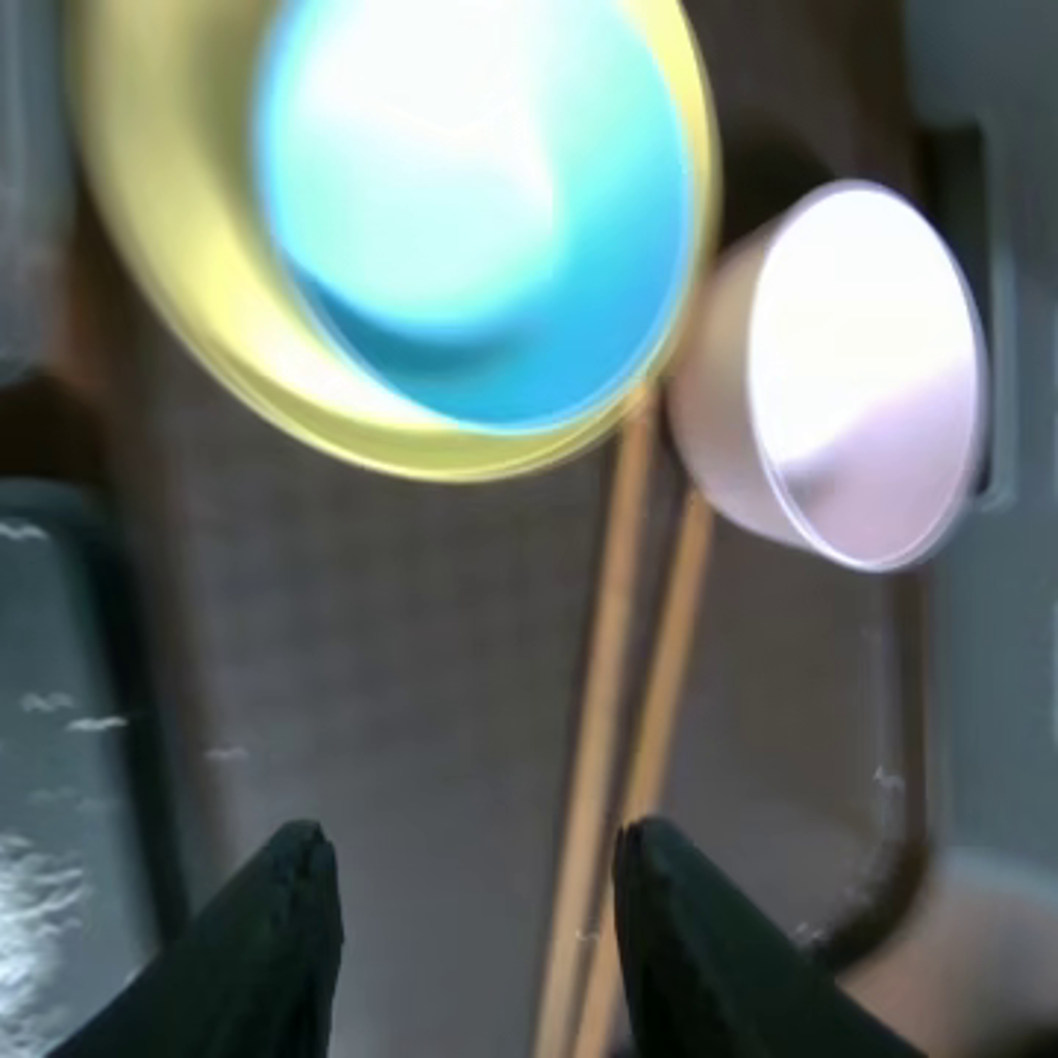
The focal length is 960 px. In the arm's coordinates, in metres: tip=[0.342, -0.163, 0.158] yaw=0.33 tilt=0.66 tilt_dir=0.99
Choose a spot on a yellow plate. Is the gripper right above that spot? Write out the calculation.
Yellow plate: at (160, 48)
Spot straight below the gripper: (107, 624)
Gap right in the picture ~ 0.012 m
Gap up in the picture ~ 0.141 m
Picture right, in the arm's axes = (cos(yaw), sin(yaw)) = (cos(0.33), sin(0.33)) = (0.946, 0.324)
Picture up, in the arm's axes = (-sin(yaw), cos(yaw)) = (-0.324, 0.946)
Move = gap right * picture right + gap up * picture up = 0.012 * (0.946, 0.324) + 0.141 * (-0.324, 0.946) = (-0.034, 0.137) m
Target = tip + move = (0.342, -0.163) + (-0.034, 0.137) = (0.308, -0.026) m
Length of the move = sqrt((-0.034)**2 + 0.137**2) = 0.141 m
Lined up (within 0.02 m)? 0.141 >= 0.02, so no
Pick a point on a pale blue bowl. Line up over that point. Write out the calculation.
Pale blue bowl: at (468, 136)
Spot straight below the gripper: (107, 624)
Gap right in the picture ~ 0.103 m
Gap up in the picture ~ 0.137 m
Picture right, in the arm's axes = (cos(yaw), sin(yaw)) = (cos(0.33), sin(0.33)) = (0.946, 0.324)
Picture up, in the arm's axes = (-sin(yaw), cos(yaw)) = (-0.324, 0.946)
Move = gap right * picture right + gap up * picture up = 0.103 * (0.946, 0.324) + 0.137 * (-0.324, 0.946) = (0.053, 0.163) m
Target = tip + move = (0.342, -0.163) + (0.053, 0.163) = (0.395, 0.000) m
Length of the move = sqrt(0.053**2 + 0.163**2) = 0.171 m
Lined up already (within 0.02 m)? 0.171 >= 0.02, so no
